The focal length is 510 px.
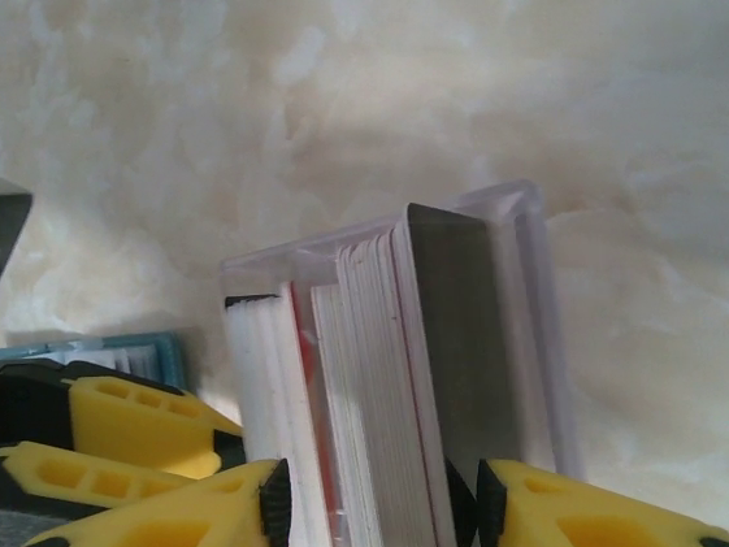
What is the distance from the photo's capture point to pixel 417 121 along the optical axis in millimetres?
172

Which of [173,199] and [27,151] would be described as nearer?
[173,199]

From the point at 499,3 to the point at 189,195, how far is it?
0.477ft

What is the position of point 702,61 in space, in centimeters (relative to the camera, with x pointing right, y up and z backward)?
(8.8, 5.5, -13.1)

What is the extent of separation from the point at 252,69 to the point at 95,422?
0.14m

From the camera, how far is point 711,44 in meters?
0.13

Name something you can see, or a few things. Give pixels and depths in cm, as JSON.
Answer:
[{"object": "card holder", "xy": [147, 354], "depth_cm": 22.5}, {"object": "tray", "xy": [524, 234], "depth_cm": 15.6}]

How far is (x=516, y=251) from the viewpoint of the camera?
0.16 m

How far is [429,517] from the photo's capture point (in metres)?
0.10

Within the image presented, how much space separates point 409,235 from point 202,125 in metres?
0.16

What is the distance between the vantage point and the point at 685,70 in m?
0.13

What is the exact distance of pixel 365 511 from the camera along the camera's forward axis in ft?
0.36

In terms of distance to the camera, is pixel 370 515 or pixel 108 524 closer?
pixel 108 524

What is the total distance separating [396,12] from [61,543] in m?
0.17

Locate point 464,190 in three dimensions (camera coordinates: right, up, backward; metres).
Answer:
(0.032, 0.027, -0.165)

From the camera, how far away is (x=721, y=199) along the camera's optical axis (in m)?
0.13

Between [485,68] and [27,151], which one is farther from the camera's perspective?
[27,151]

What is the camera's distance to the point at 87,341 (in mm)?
261
